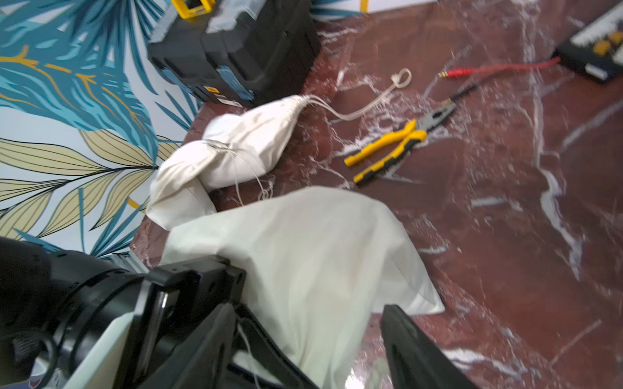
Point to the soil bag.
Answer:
(304,256)

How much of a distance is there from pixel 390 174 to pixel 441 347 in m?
0.216

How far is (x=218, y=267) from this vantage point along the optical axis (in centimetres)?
14.5

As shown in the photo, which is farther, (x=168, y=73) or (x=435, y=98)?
(x=168, y=73)

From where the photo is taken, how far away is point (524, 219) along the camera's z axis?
25.6cm

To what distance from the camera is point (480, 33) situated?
35.1 centimetres

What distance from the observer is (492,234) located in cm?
26.5

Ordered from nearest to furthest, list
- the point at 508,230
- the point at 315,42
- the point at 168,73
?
the point at 508,230
the point at 315,42
the point at 168,73

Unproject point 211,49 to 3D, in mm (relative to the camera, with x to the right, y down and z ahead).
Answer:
(-171, -239, 395)

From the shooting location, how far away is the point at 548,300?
22.8 cm

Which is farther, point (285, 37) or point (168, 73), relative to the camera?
point (168, 73)

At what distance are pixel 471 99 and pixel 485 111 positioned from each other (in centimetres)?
2.9

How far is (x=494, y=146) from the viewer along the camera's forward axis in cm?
29.3

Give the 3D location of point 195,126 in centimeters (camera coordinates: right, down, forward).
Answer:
(-34.3, -18.6, 67.6)

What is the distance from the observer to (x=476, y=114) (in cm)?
31.6

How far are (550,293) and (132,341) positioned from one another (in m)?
0.363

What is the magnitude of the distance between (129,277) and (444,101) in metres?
0.430

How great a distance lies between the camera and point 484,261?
0.261 meters
